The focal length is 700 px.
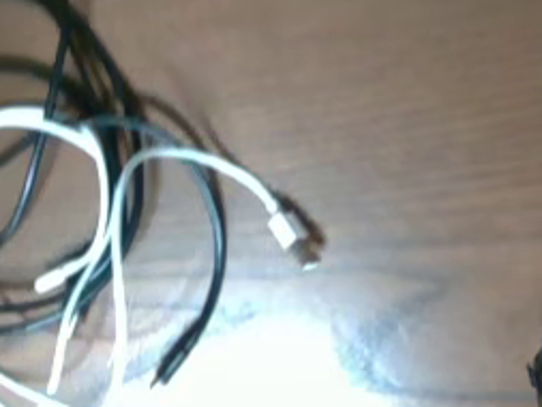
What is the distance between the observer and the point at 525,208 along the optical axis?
0.305 m

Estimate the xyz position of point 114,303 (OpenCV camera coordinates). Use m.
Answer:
(-0.075, 0.047, 0.334)

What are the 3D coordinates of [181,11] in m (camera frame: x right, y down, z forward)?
(-0.042, -0.088, 0.312)

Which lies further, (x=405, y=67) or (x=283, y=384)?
(x=283, y=384)

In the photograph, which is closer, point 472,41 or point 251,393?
point 472,41

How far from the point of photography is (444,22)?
29.8 centimetres

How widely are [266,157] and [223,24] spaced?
63mm

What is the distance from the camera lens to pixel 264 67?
0.310m

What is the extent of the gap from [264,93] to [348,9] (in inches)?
2.05

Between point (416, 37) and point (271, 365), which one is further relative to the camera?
point (271, 365)

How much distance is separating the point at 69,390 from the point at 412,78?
0.220 meters

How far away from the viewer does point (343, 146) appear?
31.1cm

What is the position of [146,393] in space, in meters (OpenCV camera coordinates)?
(-0.060, 0.090, 0.338)

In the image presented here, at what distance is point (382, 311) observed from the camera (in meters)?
0.318

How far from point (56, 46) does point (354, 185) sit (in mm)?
154

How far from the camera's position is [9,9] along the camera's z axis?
1.055 ft

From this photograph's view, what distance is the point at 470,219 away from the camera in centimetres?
30.8

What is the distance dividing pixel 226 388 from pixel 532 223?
0.510ft

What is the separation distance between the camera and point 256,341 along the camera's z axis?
1.075ft

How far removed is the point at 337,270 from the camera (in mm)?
318

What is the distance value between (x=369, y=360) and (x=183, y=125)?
135 millimetres
